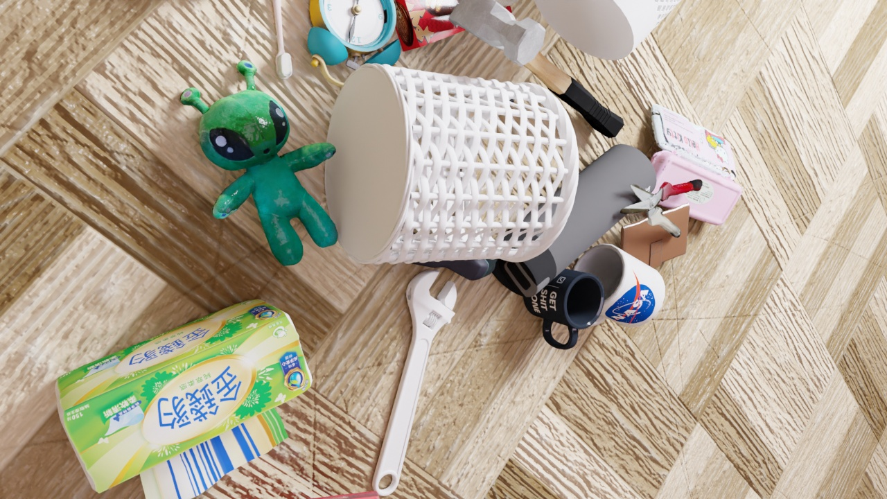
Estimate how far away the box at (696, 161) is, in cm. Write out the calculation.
Endpoints: (653, 105), (723, 223)
Real span ≈ 20.5 cm
Apparent span = √((723 − 653)² + (223 − 105)²) = 137 px
Focal length ≈ 640 px
Depth = focal length × real span ÷ apparent span = 640 × 20.5 ÷ 137 = 95.8 cm
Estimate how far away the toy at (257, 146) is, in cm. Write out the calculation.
Endpoints: (241, 60), (333, 245)
Real span ≈ 19.5 cm
Apparent span = √((333 − 241)² + (245 − 60)²) = 207 px
Depth = focal length × real span ÷ apparent span = 640 × 19.5 ÷ 207 = 60.3 cm
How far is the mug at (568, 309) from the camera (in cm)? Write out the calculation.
Endpoints: (542, 329), (603, 288)
Real span ≈ 9.5 cm
Apparent span = √((603 − 542)² + (329 − 288)²) = 73 px
Depth = focal length × real span ÷ apparent span = 640 × 9.5 ÷ 73 = 83.3 cm
